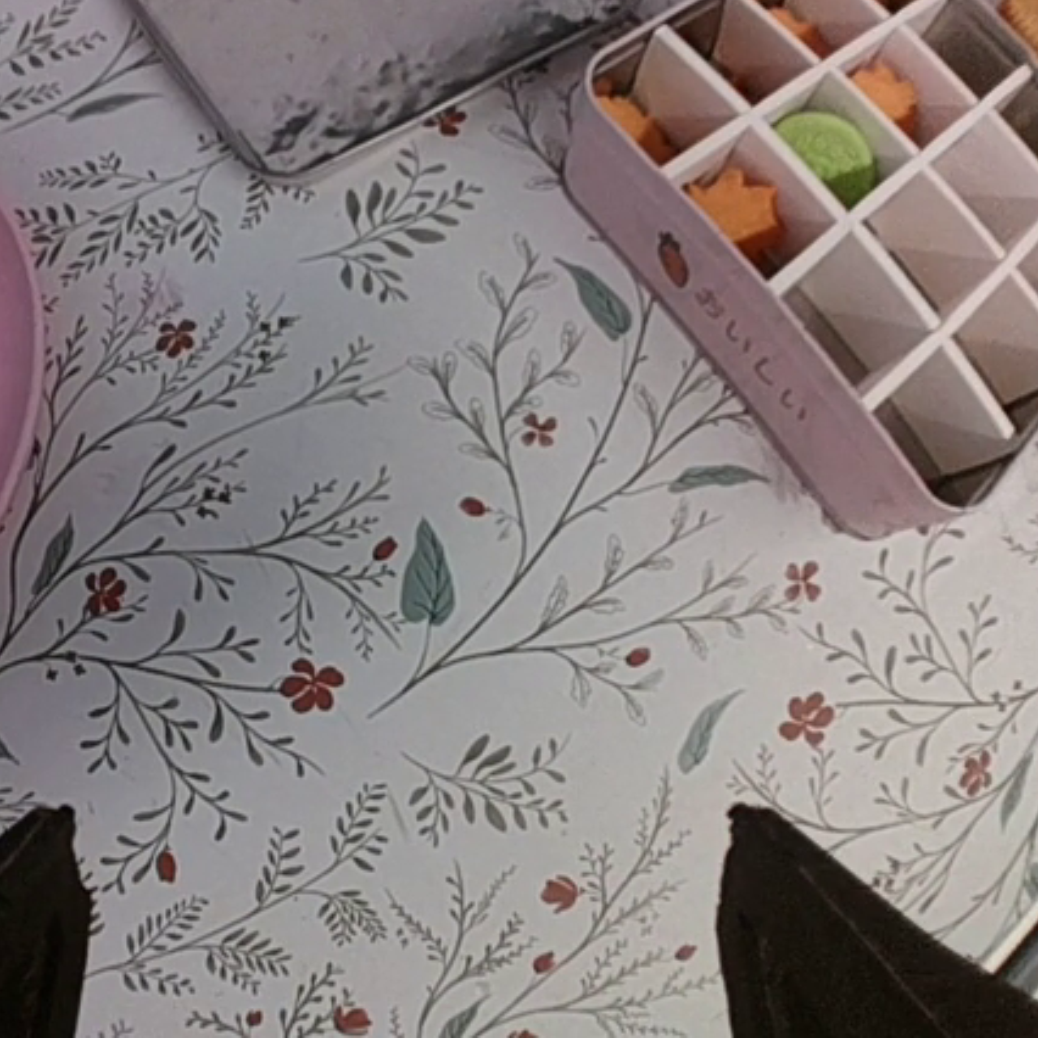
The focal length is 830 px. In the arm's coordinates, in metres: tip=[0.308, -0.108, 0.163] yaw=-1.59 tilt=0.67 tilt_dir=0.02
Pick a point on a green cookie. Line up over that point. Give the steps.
Green cookie: pixel (832, 147)
Going straight down, the gripper lands at: (421, 723)
Offset right in the image ≈ 0.142 m
Offset up in the image ≈ 0.180 m
Image right, in the arm's axes = (cos(yaw), sin(yaw)) = (cos(-1.59), sin(-1.59)) = (-0.019, -1.000)
Image up, in the arm's axes = (-sin(yaw), cos(yaw)) = (1.000, -0.019)
Move = offset right × image right + offset up × image up = 0.142 × (-0.019, -1.000) + 0.180 × (1.000, -0.019) = (0.177, -0.145) m
New position = tip + move = (0.308, -0.108) + (0.177, -0.145) = (0.485, -0.253) m
Length of the move = √(0.177² + (-0.145)²) = 0.229 m
Lined up before the move (within 0.02 m)? 0.229 ≥ 0.02, so no
